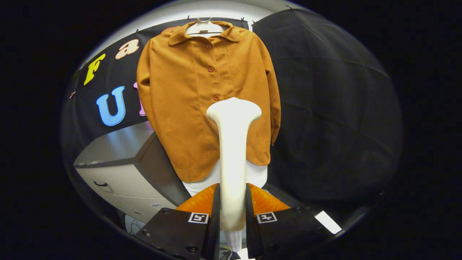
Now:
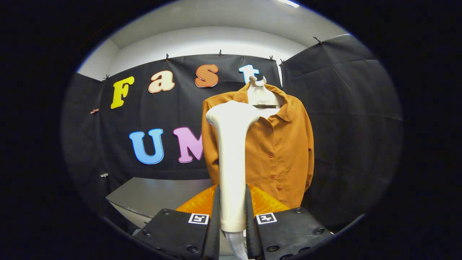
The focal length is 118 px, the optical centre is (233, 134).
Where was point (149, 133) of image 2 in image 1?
[112, 92]
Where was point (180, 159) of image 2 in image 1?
[140, 112]
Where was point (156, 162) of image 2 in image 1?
[119, 121]
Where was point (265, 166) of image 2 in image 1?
[203, 83]
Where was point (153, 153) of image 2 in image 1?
[116, 112]
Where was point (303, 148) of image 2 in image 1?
[257, 69]
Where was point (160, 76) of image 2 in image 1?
[127, 45]
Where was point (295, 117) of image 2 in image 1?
[243, 39]
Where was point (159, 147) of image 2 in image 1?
[121, 104]
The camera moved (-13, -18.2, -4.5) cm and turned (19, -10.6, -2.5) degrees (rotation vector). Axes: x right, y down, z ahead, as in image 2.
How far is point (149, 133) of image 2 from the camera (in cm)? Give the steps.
Same point in image 1: (112, 92)
Lens distortion: too large to triangulate
Depth by eye ≈ 75.2 cm
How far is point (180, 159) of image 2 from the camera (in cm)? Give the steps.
Same point in image 1: (140, 112)
Lens distortion: too large to triangulate
Depth by eye ≈ 84.6 cm
